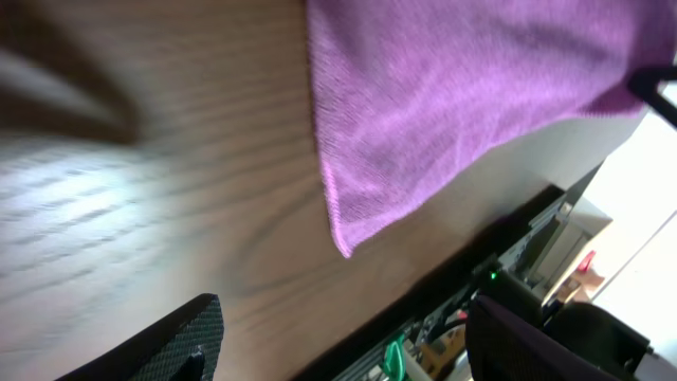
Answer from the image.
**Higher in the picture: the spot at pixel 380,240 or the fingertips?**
The spot at pixel 380,240

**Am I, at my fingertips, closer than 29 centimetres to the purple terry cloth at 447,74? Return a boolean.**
True

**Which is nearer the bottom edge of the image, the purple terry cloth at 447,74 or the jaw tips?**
The jaw tips

